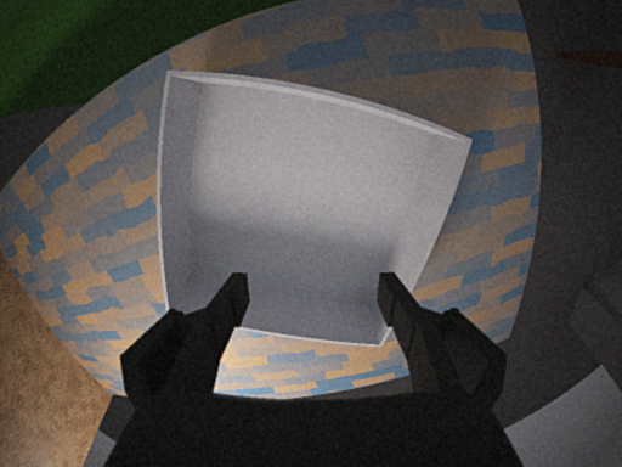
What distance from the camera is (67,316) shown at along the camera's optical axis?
428 mm

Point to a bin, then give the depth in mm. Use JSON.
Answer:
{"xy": [297, 201], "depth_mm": 320}

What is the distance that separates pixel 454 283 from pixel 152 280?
495 mm

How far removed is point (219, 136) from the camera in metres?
0.282

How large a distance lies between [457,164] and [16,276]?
958 millimetres

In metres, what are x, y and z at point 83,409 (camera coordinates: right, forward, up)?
(-0.679, 0.454, -0.523)

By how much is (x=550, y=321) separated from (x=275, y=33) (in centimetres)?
241.4

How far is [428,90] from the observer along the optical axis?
26.3 cm

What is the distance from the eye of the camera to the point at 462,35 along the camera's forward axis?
22.7 cm

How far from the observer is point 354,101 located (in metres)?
0.197

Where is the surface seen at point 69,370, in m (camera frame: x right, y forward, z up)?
(-0.708, 0.472, -0.401)

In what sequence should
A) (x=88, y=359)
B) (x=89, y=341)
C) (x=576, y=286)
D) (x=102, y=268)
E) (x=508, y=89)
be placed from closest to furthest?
(x=508, y=89) → (x=102, y=268) → (x=89, y=341) → (x=88, y=359) → (x=576, y=286)

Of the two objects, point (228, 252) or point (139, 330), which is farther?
point (139, 330)

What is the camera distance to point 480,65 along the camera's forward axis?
0.242 metres

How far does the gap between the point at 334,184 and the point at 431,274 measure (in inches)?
8.27

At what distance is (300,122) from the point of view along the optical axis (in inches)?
10.95

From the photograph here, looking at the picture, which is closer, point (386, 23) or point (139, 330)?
point (386, 23)

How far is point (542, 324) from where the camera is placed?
54.49 inches
